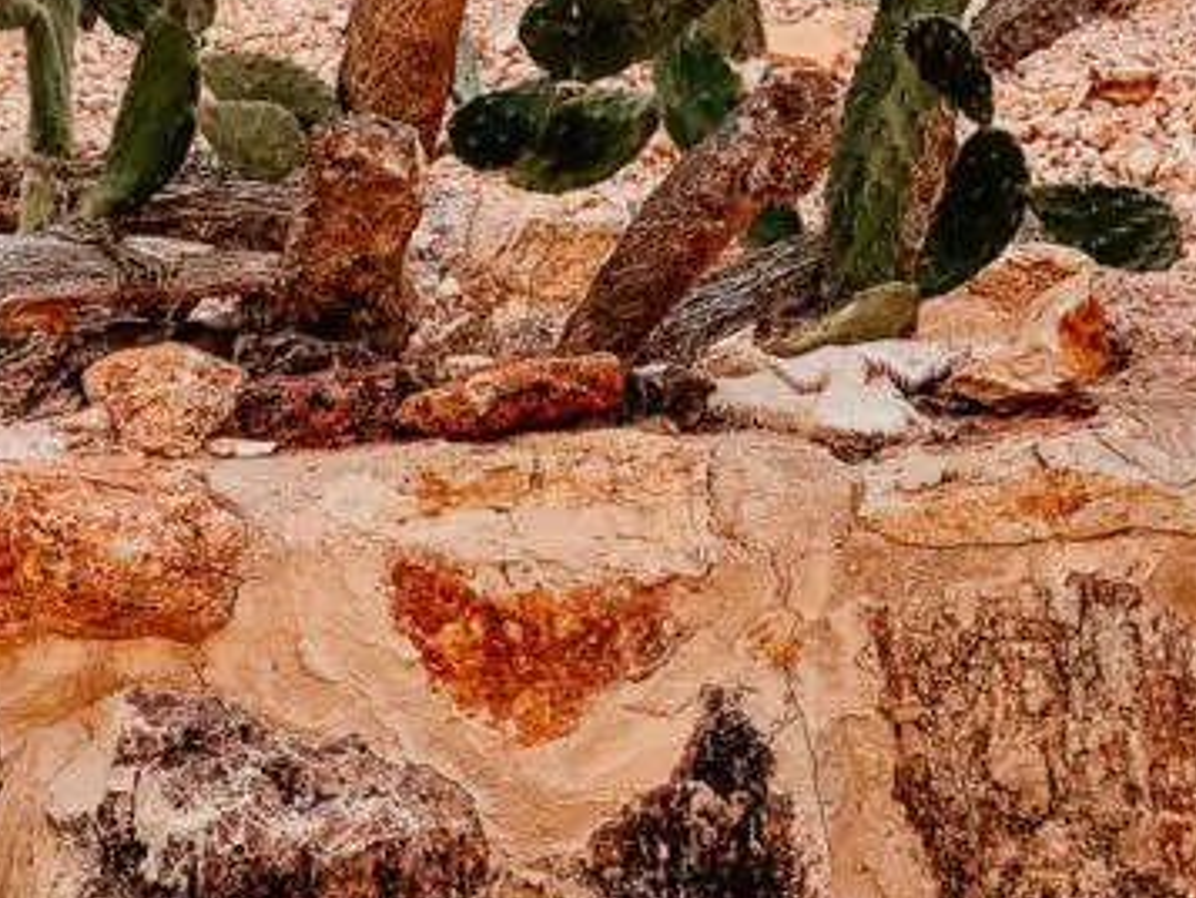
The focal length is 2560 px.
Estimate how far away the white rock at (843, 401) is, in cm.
195.5
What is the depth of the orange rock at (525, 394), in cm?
189.2
